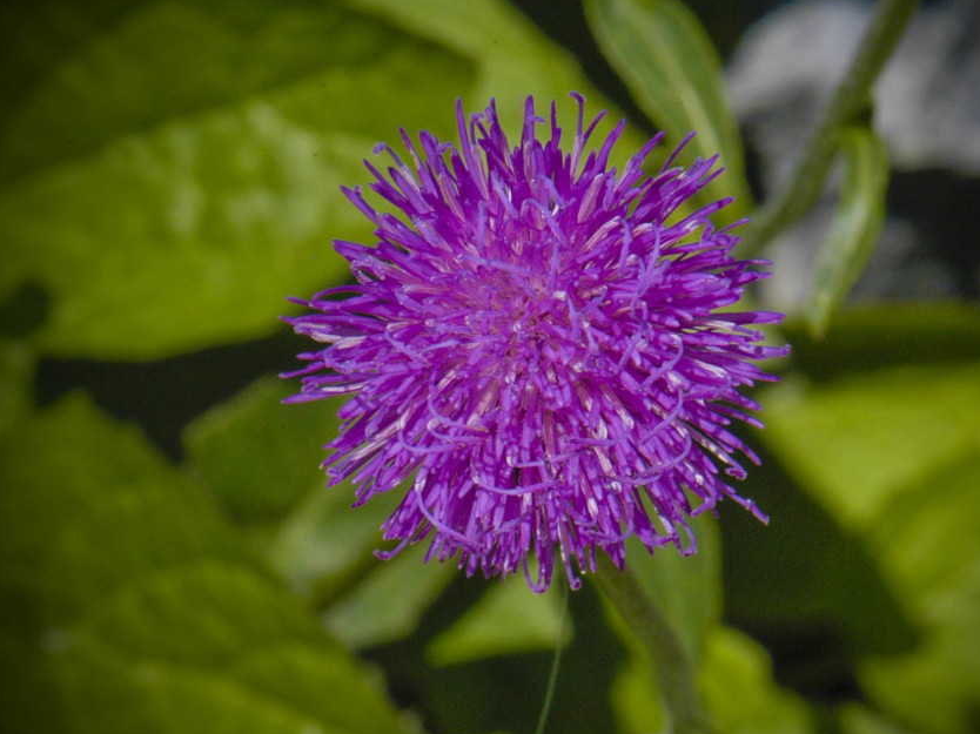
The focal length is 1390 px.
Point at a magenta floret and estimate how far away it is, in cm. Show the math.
Location: (536, 350)
Edge pixels: (430, 135), (621, 566)
Size in pixels = sqrt((621 - 430)^2 + (566 - 135)^2) = 471 px
True size: about 4.1 cm
Distance = focal length * true size / size in pixels = 1390 * 4.1 / 471 = 12.1 cm
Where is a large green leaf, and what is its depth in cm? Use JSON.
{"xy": [147, 150], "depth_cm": 16.9}
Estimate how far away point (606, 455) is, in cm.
11.9
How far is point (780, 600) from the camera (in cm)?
18.2
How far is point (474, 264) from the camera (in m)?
0.120
